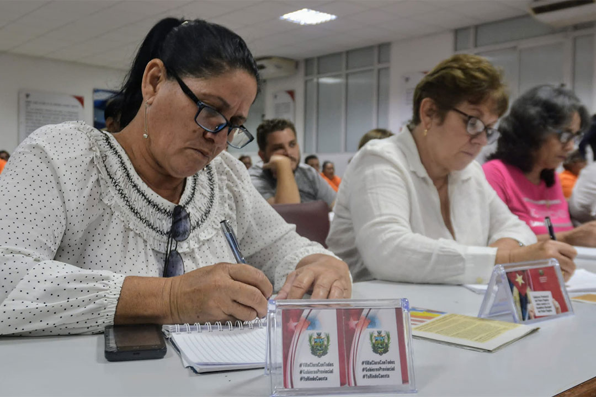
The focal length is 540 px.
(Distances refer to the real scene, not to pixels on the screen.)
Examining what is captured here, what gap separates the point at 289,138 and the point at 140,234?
8.54 feet

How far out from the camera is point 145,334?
2.84 feet

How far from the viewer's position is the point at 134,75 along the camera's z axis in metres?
1.29

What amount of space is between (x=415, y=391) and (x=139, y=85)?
936 mm

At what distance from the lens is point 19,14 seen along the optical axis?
23.2 ft

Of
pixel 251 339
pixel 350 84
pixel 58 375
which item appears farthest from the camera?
pixel 350 84

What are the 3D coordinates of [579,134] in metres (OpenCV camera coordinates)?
(1.31, -0.30, 2.54)

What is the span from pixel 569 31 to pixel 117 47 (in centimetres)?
669

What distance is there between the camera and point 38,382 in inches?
27.6

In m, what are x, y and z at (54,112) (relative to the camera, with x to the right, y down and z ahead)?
(-4.50, -1.58, 10.05)

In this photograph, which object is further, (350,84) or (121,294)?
(350,84)

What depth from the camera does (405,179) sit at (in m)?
1.76

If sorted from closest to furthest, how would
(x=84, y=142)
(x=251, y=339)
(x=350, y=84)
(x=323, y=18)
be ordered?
1. (x=251, y=339)
2. (x=84, y=142)
3. (x=323, y=18)
4. (x=350, y=84)

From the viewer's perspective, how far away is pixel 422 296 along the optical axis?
53.5 inches

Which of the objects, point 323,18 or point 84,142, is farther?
point 323,18

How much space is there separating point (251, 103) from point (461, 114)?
823mm

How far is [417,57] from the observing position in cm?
829

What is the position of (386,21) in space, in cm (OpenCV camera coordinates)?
(120, -243, 745)

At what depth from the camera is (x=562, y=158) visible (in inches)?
99.3

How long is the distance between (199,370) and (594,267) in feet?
5.07

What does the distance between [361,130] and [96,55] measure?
4.80m

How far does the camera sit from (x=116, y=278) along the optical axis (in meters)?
0.92

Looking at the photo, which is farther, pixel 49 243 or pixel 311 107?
pixel 311 107
